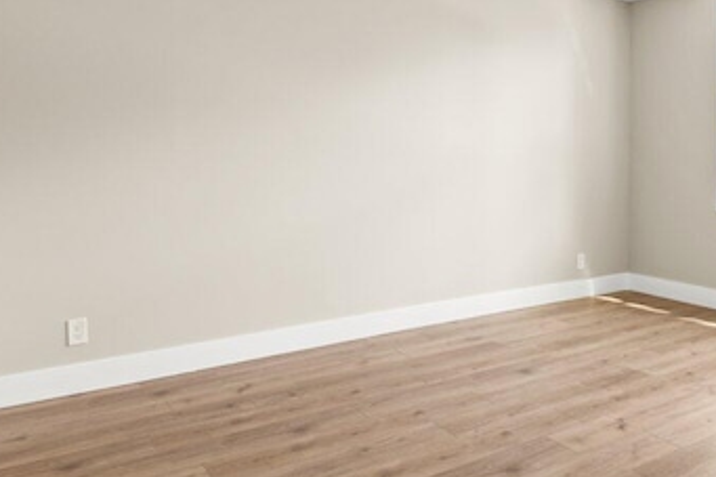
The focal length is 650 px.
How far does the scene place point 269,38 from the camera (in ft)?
12.6

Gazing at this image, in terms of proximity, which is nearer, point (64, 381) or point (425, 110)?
point (64, 381)

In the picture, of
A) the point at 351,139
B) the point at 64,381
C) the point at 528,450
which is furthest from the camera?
the point at 351,139

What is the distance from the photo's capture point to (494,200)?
479cm

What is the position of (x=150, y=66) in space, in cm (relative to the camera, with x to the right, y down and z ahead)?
(-109, -93, 357)

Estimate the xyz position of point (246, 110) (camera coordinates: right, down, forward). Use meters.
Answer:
(-0.63, -0.75, 3.83)

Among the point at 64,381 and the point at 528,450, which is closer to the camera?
the point at 528,450

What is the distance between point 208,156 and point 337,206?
858 mm

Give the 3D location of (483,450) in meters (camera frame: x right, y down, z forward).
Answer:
(0.53, 0.86, 2.71)

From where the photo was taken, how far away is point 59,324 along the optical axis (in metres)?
3.51

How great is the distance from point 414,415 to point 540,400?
0.64 m

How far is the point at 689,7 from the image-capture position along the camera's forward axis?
479 centimetres

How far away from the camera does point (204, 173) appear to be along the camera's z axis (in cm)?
376

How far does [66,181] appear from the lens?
345cm

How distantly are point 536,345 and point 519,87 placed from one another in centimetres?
198

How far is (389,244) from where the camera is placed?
4389 mm

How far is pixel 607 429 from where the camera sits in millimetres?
2840

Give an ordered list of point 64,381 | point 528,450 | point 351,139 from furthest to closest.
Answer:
point 351,139
point 64,381
point 528,450

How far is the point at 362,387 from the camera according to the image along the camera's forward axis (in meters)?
3.48

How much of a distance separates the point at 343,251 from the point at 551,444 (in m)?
1.91

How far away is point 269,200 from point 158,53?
3.34 ft

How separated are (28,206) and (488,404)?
243 centimetres

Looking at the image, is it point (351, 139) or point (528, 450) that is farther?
point (351, 139)
